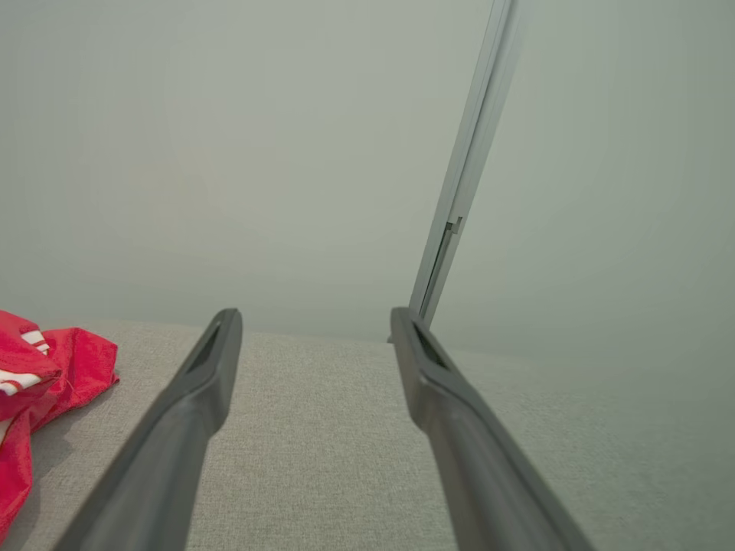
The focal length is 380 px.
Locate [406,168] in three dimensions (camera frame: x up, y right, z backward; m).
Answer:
(0.190, 0.069, -0.690)

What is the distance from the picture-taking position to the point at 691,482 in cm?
35.3

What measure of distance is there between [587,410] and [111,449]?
0.47 m

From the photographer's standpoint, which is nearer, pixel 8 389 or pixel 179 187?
pixel 8 389

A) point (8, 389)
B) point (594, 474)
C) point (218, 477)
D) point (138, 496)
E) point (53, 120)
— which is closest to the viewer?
point (138, 496)

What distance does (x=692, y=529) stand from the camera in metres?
0.30

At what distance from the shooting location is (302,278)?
2.353ft

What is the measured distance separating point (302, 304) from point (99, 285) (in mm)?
377

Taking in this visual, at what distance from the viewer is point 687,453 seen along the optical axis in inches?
15.73

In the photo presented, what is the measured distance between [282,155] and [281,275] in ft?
0.71

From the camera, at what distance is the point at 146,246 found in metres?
0.63

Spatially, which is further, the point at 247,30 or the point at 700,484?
the point at 247,30

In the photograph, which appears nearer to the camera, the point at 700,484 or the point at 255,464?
the point at 255,464

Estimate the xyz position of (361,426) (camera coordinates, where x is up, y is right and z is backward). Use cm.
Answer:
(-13.1, -0.5, -31.8)

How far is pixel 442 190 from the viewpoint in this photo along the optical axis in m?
0.72

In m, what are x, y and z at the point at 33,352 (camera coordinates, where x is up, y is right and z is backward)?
(-0.047, -0.207, -0.205)

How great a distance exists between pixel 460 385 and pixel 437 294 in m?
0.74

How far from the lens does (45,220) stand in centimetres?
57.5

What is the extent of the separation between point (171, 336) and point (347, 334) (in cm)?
42.6

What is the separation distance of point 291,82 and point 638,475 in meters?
0.66

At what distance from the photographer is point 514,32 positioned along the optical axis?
657mm

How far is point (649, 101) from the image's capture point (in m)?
0.74

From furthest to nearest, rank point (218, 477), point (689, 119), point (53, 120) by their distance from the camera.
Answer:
point (689, 119) → point (53, 120) → point (218, 477)
